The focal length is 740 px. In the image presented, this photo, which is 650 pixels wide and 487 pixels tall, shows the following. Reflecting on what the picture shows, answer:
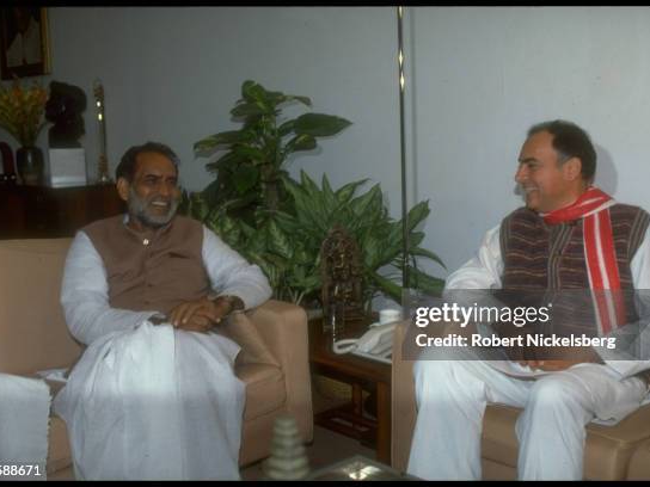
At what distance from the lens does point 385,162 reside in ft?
8.90

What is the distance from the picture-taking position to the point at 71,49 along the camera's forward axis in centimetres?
358

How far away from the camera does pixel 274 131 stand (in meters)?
2.79

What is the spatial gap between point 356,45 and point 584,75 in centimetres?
84

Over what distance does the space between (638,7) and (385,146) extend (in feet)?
3.15

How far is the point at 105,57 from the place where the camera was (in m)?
3.41

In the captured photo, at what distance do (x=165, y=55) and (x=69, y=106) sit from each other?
639mm

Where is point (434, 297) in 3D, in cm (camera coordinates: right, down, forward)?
(36, 18, 246)

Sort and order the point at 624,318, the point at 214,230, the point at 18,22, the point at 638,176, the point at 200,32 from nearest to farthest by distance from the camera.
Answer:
the point at 624,318
the point at 638,176
the point at 214,230
the point at 200,32
the point at 18,22

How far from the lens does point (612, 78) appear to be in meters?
2.15

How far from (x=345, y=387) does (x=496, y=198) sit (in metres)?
0.80

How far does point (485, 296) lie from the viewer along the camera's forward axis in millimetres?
1954

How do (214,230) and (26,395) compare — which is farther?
(214,230)

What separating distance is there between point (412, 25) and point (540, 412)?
143 centimetres

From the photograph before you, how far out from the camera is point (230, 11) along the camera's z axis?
2.96 meters

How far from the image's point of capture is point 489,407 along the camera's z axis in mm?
1798

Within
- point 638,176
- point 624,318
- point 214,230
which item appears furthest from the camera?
point 214,230

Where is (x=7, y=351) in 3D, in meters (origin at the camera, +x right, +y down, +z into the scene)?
(-0.83, 0.28, 1.96)

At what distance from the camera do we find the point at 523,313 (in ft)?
6.20

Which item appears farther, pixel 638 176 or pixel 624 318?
pixel 638 176

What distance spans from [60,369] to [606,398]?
4.63ft

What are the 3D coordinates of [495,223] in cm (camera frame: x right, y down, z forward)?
(56, -7, 245)

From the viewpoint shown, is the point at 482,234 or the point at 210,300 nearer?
the point at 210,300
